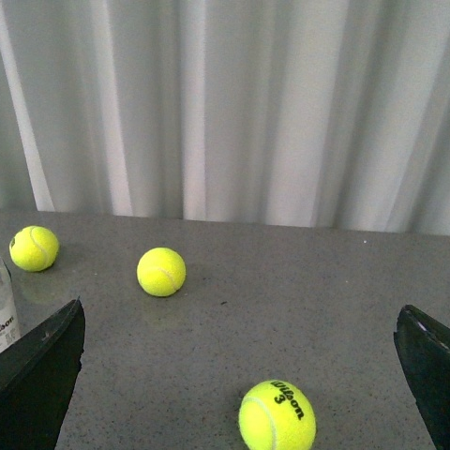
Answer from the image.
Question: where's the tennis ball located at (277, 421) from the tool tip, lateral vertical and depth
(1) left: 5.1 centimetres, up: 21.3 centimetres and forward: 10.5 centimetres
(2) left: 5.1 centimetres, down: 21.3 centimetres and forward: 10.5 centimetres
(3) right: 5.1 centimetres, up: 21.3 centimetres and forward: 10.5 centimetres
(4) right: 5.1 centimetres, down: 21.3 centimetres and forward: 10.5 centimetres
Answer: (4) right: 5.1 centimetres, down: 21.3 centimetres and forward: 10.5 centimetres

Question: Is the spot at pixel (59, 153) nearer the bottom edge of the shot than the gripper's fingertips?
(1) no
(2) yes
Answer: (1) no

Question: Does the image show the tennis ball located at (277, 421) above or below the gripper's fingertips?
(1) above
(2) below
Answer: (2) below

